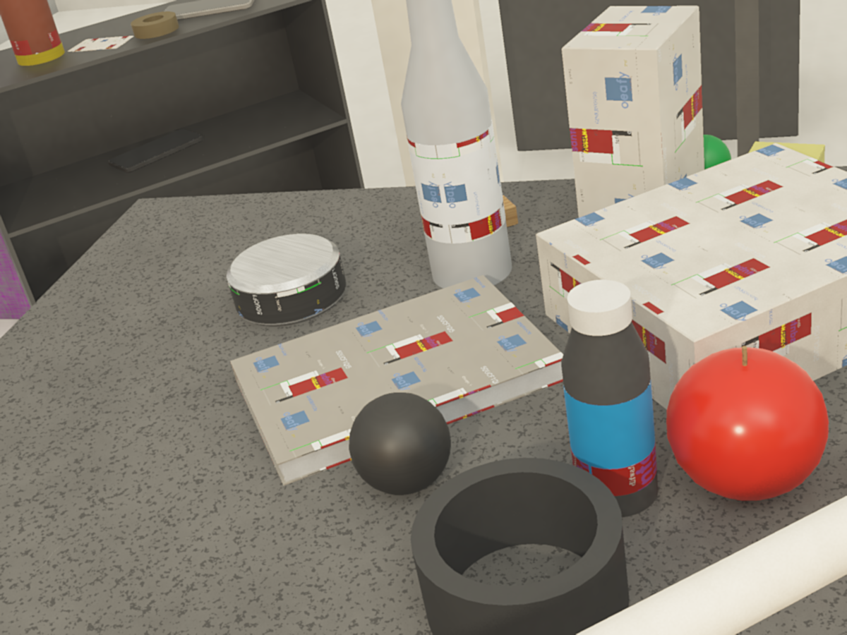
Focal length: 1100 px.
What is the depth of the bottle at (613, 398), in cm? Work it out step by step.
Real size ≈ 4.3 cm
Edges: (565, 402), (652, 395)
Apparent size = sqrt((652 - 565)^2 + (402 - 395)^2) = 87 px
Depth = focal length * real size / apparent size = 1100 * 4.3 / 87 = 54.4 cm
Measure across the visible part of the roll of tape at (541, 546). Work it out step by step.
Real size ≈ 9.5 cm
Edges: (413, 558), (623, 539)
Apparent size = sqrt((623 - 413)^2 + (558 - 539)^2) = 211 px
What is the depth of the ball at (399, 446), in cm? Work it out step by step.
Real size ≈ 5.5 cm
Edges: (399, 392), (399, 494)
Apparent size = 494 - 392 = 102 px
Depth = focal length * real size / apparent size = 1100 * 5.5 / 102 = 59.3 cm
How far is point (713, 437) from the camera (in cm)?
53.0
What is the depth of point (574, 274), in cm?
68.6
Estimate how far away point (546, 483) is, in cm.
53.8
